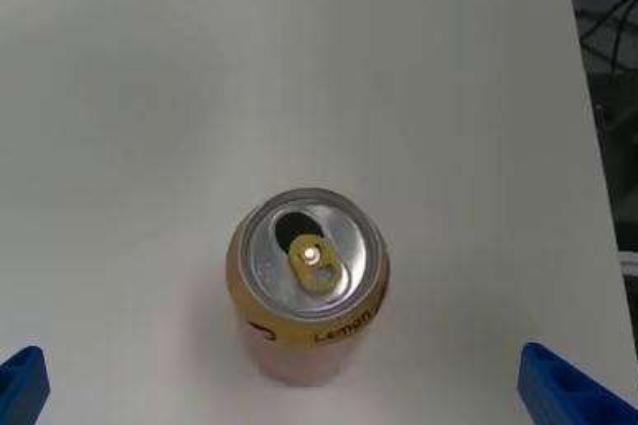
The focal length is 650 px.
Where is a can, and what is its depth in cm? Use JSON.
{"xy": [302, 284], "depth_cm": 24.4}
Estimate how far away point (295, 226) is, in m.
0.26
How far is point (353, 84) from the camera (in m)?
0.43
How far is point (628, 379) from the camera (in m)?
0.35
